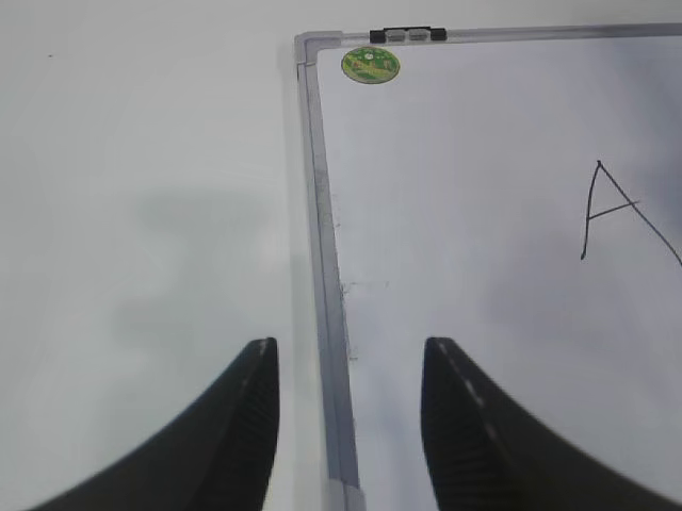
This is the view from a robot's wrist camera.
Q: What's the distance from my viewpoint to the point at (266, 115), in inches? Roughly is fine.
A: About 18 in from the camera.
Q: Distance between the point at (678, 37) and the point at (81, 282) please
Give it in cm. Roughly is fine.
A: About 59 cm apart.
